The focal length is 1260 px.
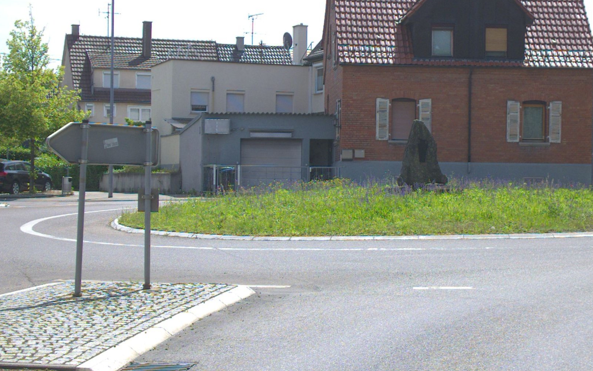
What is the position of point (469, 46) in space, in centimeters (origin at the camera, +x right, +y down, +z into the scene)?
(629, -502, 4607)

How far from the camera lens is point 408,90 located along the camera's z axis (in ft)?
150

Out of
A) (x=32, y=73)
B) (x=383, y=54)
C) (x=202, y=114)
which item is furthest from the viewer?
(x=202, y=114)

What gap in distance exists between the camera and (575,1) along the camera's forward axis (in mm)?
48337

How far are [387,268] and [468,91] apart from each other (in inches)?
1175

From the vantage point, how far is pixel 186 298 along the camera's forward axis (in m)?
12.5

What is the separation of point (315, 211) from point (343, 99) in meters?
24.6

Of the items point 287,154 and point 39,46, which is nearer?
point 287,154

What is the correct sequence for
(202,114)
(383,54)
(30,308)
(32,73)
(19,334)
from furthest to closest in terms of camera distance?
1. (202,114)
2. (32,73)
3. (383,54)
4. (30,308)
5. (19,334)

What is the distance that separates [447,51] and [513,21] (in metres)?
2.64

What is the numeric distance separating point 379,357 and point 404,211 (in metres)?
15.1

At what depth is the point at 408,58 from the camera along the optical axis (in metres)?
45.6

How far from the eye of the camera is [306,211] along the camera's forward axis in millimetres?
25413

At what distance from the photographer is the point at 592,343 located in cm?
981

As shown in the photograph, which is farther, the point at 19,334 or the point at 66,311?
the point at 66,311

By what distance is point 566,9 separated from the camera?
47977 millimetres

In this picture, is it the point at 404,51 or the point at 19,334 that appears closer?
the point at 19,334

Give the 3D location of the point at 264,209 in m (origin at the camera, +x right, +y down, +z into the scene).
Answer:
(-0.68, 0.49, 26.35)

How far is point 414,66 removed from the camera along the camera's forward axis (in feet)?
150

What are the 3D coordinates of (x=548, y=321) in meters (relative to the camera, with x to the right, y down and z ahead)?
(2.24, 1.20, 11.26)

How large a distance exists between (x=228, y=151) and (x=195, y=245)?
26.6 m

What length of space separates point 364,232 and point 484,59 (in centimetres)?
2474

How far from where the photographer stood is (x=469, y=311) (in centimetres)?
1190
